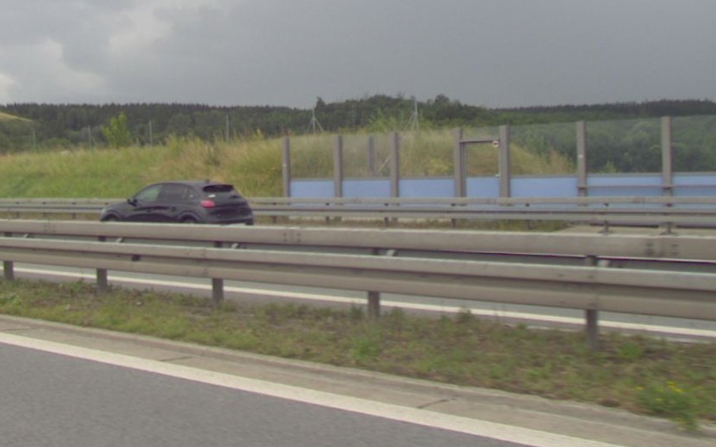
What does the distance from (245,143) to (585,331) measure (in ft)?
85.9

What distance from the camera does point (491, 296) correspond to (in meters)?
7.00

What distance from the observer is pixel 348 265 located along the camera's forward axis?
25.5 feet

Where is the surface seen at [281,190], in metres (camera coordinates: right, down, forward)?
(-2.71, -1.11, 29.51)

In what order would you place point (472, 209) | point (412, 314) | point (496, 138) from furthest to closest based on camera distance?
point (496, 138)
point (472, 209)
point (412, 314)

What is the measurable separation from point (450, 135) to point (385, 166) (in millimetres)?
2373

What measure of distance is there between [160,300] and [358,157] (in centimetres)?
2017

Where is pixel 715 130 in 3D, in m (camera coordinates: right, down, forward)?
(7.96, -2.08, 20.64)

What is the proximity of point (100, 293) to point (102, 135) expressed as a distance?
41849mm

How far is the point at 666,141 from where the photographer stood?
2100 centimetres

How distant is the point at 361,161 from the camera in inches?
1153

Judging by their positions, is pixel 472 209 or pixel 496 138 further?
pixel 496 138

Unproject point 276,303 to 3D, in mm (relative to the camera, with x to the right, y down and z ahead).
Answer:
(-954, 896, 9925)

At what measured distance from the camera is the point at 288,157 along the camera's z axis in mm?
27209

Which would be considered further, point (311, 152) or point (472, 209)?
point (311, 152)

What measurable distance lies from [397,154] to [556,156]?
496 centimetres

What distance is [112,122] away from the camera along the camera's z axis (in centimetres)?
5031

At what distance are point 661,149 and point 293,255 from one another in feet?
47.2

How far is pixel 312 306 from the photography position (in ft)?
31.1

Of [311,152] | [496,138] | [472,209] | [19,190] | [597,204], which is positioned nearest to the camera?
[597,204]

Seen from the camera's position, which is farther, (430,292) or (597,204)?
(597,204)

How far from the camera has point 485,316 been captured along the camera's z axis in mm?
8846

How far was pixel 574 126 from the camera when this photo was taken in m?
21.9
